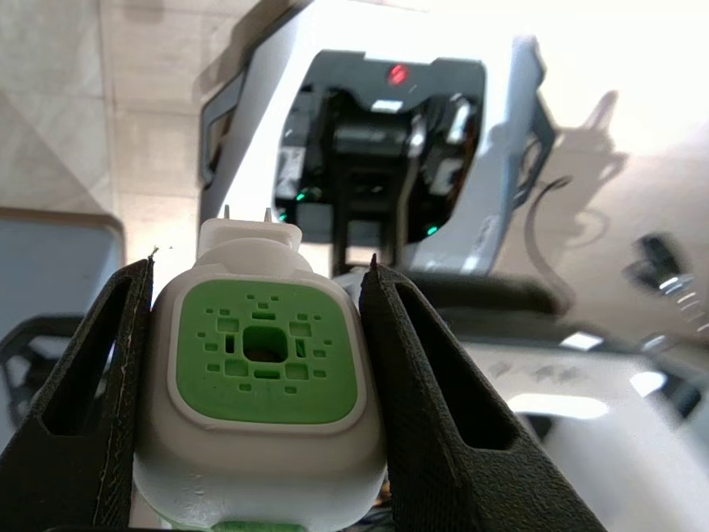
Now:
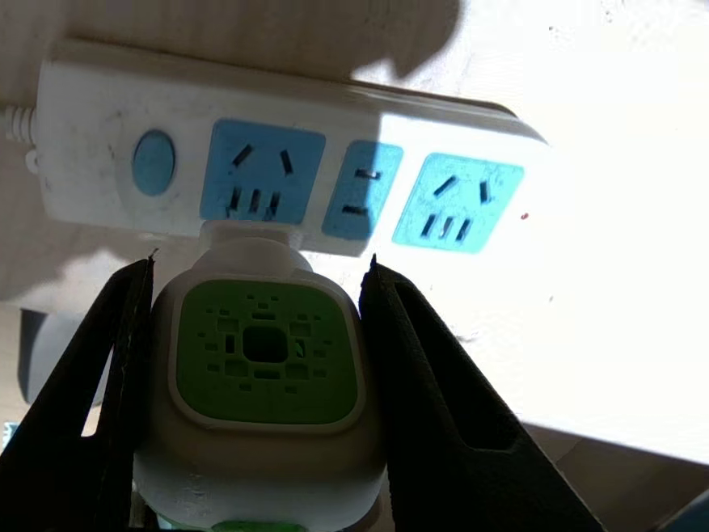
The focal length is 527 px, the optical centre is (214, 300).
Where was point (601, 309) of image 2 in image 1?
out of view
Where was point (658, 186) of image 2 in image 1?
out of view
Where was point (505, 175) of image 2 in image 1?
out of view
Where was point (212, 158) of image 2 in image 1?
out of view
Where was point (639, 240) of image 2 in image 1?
out of view
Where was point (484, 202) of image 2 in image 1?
out of view
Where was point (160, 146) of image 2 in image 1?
out of view
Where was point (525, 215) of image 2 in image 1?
out of view
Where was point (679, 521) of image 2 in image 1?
out of view
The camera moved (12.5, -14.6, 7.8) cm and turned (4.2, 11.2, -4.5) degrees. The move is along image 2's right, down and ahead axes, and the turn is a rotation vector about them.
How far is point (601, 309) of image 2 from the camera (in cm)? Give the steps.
In image 1: out of view, so can't triangulate
Depth by eye ≈ 23.2 cm
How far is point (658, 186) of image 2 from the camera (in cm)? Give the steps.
In image 1: out of view, so can't triangulate
Depth by eye ≈ 19.8 cm
